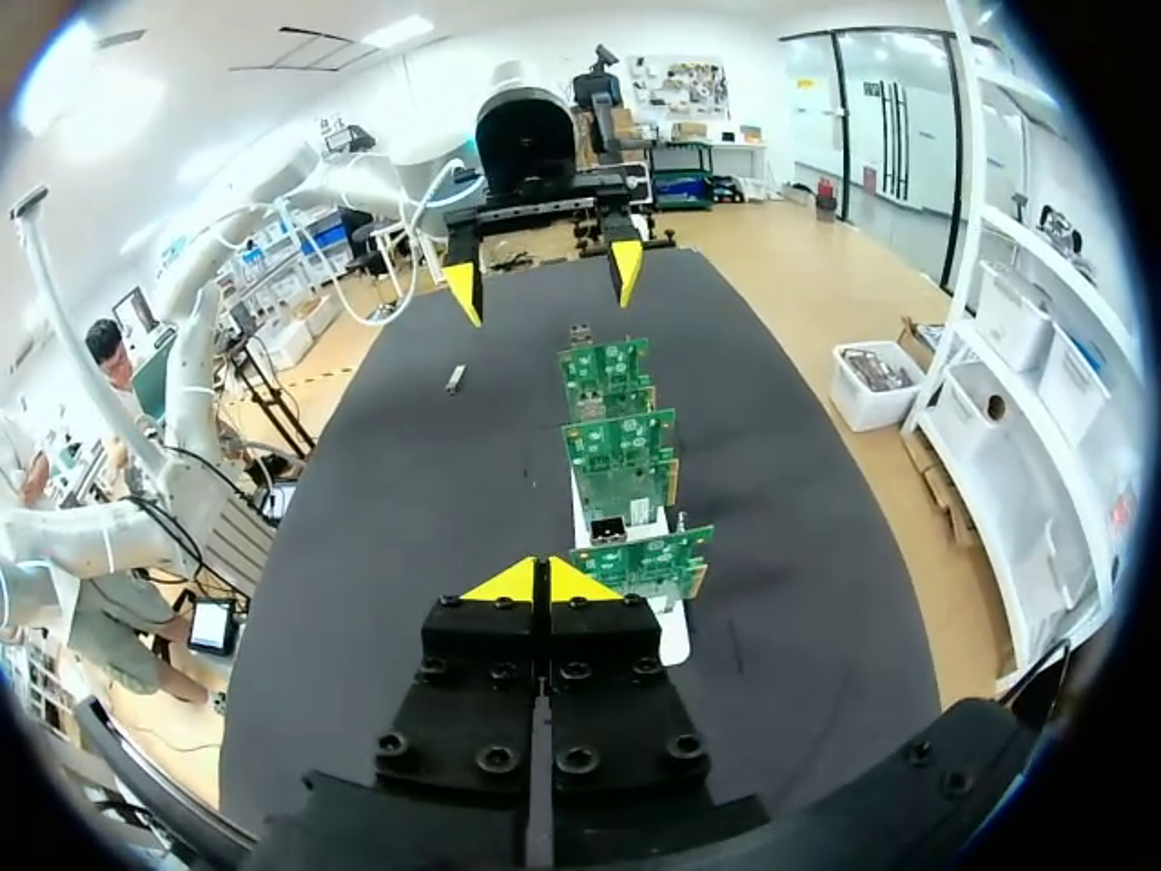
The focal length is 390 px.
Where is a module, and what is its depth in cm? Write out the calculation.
Position in the image: (606, 385)
Edges: (564, 386), (645, 375)
Apparent span = sqrt((645 - 564)**2 + (386 - 375)**2) = 82 px
Actual span ~ 6.1 cm
Depth = focal length * actual span / apparent span = 390 * 6.1 / 82 = 29.0 cm
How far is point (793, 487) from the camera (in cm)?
30.4
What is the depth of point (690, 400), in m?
0.412
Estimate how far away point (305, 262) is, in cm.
312.8
